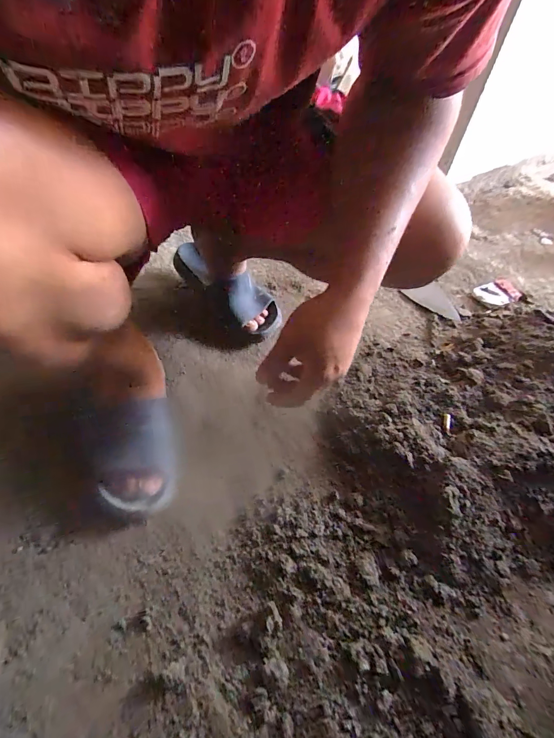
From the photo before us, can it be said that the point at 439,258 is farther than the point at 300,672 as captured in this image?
Yes

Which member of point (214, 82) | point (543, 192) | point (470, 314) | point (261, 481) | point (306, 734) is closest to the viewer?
point (214, 82)

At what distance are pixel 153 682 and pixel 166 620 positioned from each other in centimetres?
5.5

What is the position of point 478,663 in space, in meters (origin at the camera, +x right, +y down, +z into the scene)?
(0.230, 0.338, 0.401)

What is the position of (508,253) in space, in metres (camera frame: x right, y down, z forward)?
(0.628, -0.314, 0.949)

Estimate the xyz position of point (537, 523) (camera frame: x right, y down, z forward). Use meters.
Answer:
(0.359, 0.212, 0.481)

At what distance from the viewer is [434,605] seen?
42.9cm

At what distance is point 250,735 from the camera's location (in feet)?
1.17

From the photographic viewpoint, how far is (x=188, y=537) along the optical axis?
1.547 feet

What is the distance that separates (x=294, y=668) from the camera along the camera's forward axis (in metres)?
0.39

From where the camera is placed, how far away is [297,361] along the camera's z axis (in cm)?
37.5

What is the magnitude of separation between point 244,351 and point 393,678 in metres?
0.51

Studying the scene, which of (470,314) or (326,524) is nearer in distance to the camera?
(326,524)

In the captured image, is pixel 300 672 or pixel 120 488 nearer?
pixel 300 672

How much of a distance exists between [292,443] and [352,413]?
0.369 feet

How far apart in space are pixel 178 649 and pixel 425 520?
341mm

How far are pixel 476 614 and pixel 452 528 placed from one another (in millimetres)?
99

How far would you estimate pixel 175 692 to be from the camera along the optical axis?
0.38m

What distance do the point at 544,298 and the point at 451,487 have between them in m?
0.61

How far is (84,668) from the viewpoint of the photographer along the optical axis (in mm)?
386

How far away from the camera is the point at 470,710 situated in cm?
35.9

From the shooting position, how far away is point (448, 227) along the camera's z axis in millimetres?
446

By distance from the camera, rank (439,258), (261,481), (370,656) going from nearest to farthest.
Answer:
(370,656) < (439,258) < (261,481)
